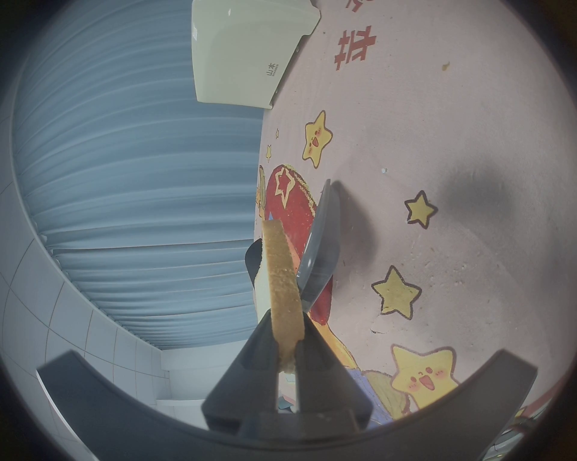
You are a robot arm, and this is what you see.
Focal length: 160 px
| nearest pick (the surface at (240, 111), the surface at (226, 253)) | The surface at (240, 111). |
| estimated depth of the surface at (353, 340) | 12.5 cm. |
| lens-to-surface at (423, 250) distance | 7.1 cm. |
